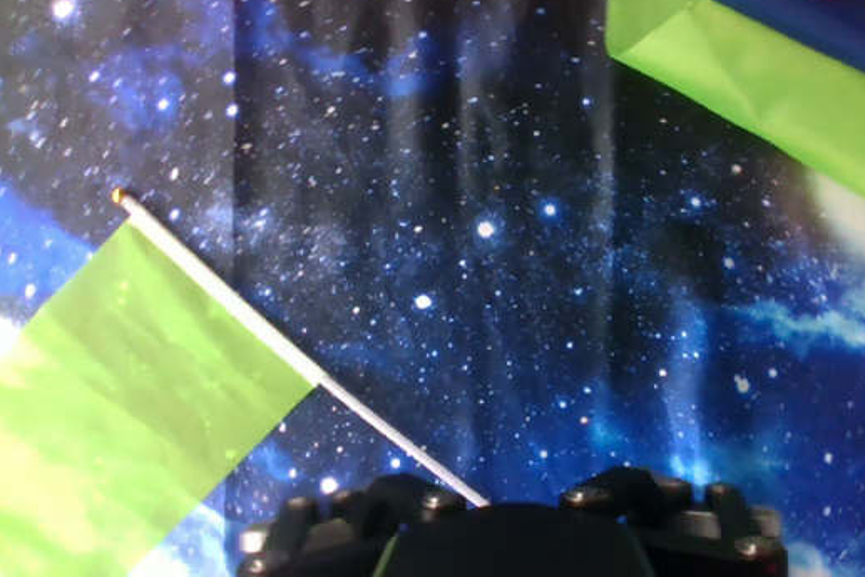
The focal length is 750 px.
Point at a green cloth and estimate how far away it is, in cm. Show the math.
Position in the image: (139, 392)
Edges: (14, 346), (186, 513)
Apparent size = sqrt((186 - 14)^2 + (513 - 346)^2) = 240 px
Real size ≈ 13.2 cm
Distance from the camera = focal length * real size / apparent size = 750 * 13.2 / 240 = 41.2 cm
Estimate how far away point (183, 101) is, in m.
0.419
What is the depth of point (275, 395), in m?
0.419
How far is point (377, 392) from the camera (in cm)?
42.0
